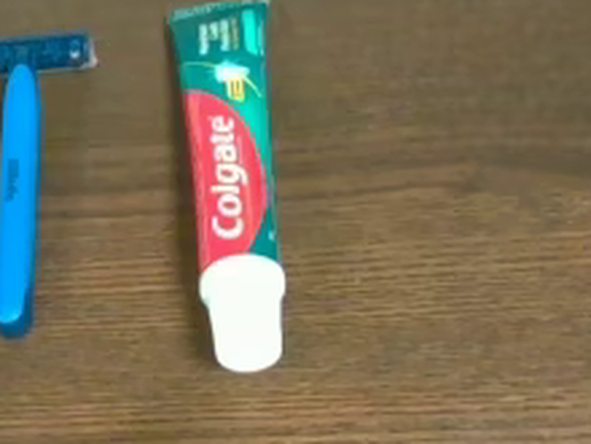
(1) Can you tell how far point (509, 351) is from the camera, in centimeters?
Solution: about 23.5 centimeters
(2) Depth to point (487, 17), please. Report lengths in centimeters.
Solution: about 31.7 centimeters
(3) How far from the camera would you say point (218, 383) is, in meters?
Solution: about 0.223 meters
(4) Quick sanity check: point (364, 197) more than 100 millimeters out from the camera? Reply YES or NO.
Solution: YES
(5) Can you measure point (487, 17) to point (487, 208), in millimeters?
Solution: about 83 millimeters
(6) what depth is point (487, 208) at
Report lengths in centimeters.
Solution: about 26.4 centimeters
